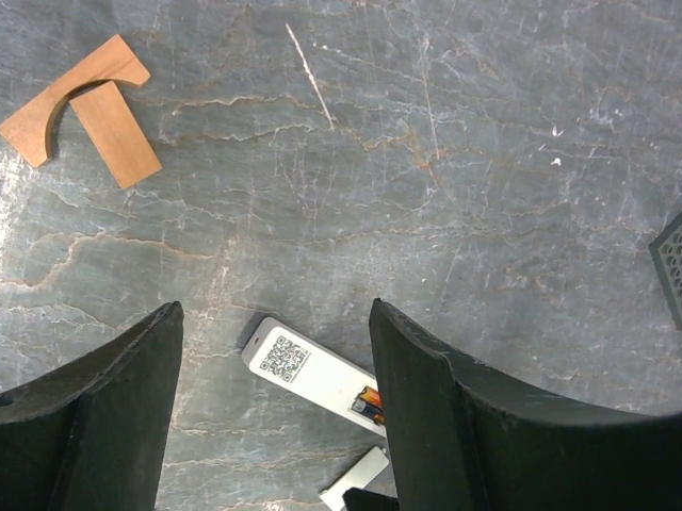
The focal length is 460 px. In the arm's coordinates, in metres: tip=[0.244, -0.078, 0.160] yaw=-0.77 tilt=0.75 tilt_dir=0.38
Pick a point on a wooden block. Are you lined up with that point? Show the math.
Wooden block: pixel (101, 109)
Spot straight below the gripper: (193, 243)
Offset right in the picture ≈ -0.048 m
Offset up in the picture ≈ 0.076 m
Picture right, in the arm's axes = (cos(yaw), sin(yaw)) = (cos(-0.77), sin(-0.77)) = (0.718, -0.696)
Picture up, in the arm's axes = (-sin(yaw), cos(yaw)) = (0.696, 0.718)
Move = offset right · picture right + offset up · picture up = -0.048 · (0.718, -0.696) + 0.076 · (0.696, 0.718) = (0.018, 0.088) m
New position = tip + move = (0.244, -0.078) + (0.018, 0.088) = (0.262, 0.010) m
Length of the move = √(0.018² + 0.088²) = 0.090 m
Lined up (within 0.02 m)? 0.090 ≥ 0.02, so no
